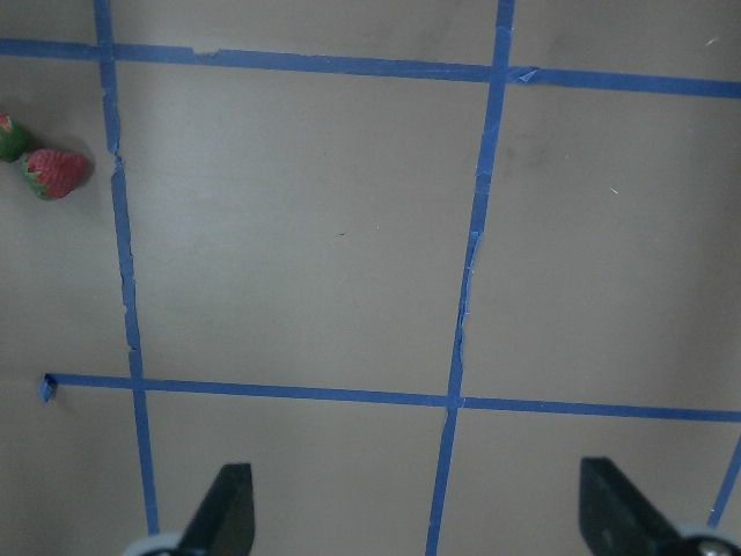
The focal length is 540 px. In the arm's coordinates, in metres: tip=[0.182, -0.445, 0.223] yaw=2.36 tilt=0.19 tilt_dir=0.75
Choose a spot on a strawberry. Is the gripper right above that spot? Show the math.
Strawberry: pixel (54, 173)
Where the gripper would land: (394, 267)
Offset right in the picture ≈ -0.214 m
Offset up in the picture ≈ 0.072 m
Picture right, in the arm's axes = (cos(yaw), sin(yaw)) = (cos(2.36), sin(2.36)) = (-0.710, 0.704)
Picture up, in the arm's axes = (-sin(yaw), cos(yaw)) = (-0.704, -0.710)
Move = offset right × picture right + offset up × picture up = -0.214 × (-0.710, 0.704) + 0.072 × (-0.704, -0.710) = (0.101, -0.202) m
Goal = tip + move = (0.182, -0.445) + (0.101, -0.202) = (0.283, -0.647) m
Length of the move = √(0.101² + (-0.202)²) = 0.226 m
Lined up (within 0.02 m)? 0.226 ≥ 0.02, so no
